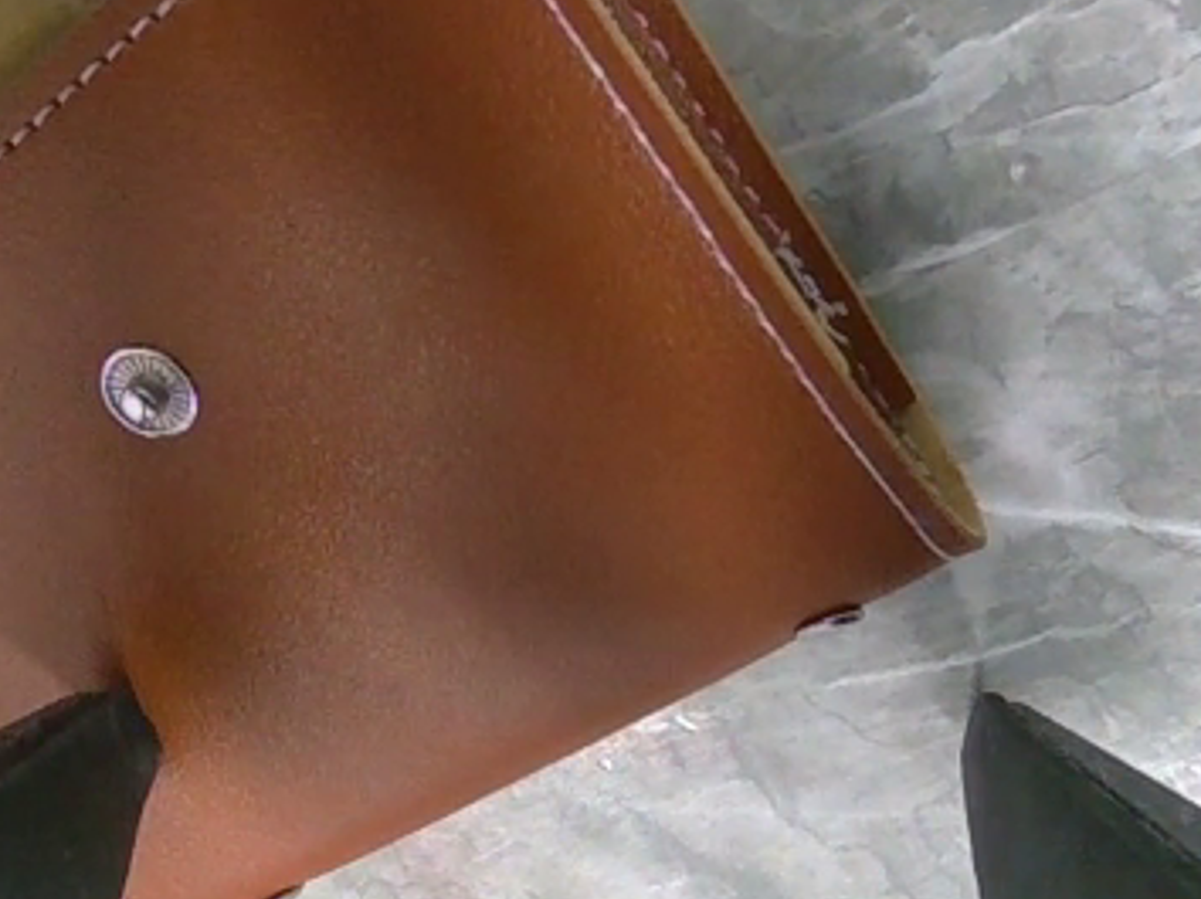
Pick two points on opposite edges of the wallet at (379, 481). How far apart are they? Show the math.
Real size ≈ 7.6 cm
Edge pixels: (25, 79), (603, 736)
Size in the image = √((603 - 25)² + (736 - 79)²) = 875 px
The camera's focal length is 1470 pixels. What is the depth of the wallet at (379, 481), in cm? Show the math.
Depth = focal length × real size / size in the image = 1470 × 7.6 / 875 = 12.8 cm
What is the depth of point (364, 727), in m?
0.145
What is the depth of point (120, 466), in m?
0.133
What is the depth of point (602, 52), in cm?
10.9
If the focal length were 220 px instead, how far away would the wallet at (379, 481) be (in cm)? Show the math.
Depth = focal length × real size / size in the image = 220 × 7.6 / 875 = 1.9 cm
